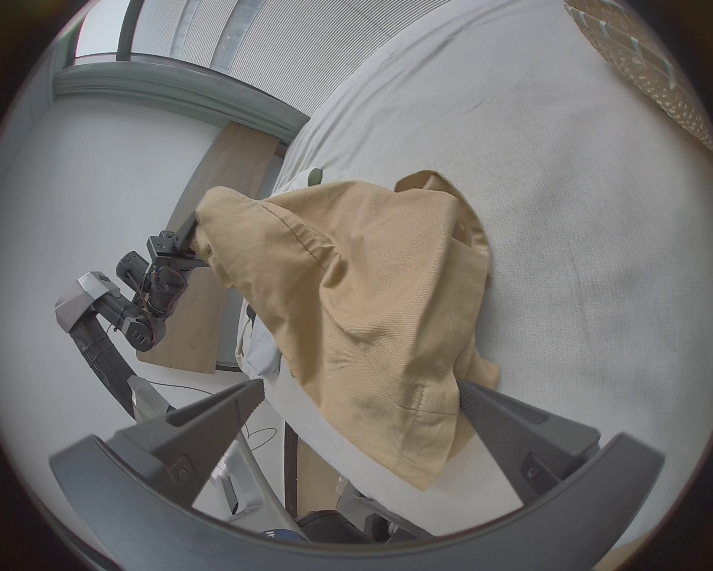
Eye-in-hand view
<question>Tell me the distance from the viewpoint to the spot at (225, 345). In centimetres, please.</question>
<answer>about 80.9 centimetres</answer>
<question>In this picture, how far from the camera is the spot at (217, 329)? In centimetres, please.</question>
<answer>about 77.2 centimetres</answer>
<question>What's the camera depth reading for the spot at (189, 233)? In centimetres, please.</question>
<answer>about 21.2 centimetres</answer>
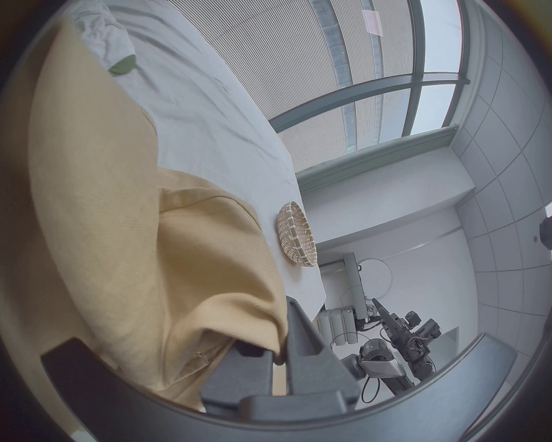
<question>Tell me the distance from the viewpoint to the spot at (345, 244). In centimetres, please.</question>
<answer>about 231.9 centimetres</answer>
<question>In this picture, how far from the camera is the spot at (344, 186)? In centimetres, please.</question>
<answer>about 189.3 centimetres</answer>
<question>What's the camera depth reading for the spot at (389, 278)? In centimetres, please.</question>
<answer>about 193.4 centimetres</answer>
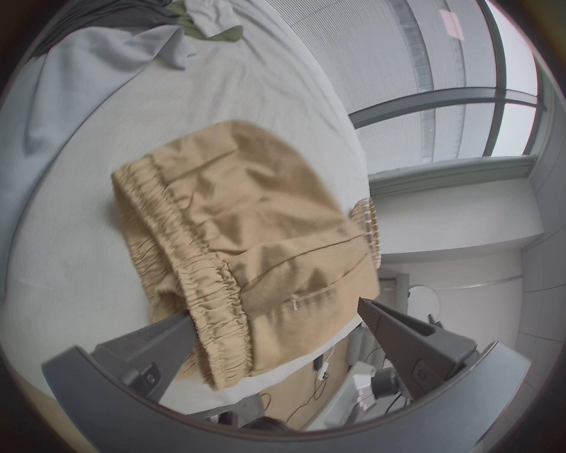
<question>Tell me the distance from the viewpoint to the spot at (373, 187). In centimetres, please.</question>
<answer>about 162.9 centimetres</answer>
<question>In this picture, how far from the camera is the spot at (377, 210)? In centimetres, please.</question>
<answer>about 177.0 centimetres</answer>
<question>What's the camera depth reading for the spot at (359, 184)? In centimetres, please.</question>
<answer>about 78.9 centimetres</answer>
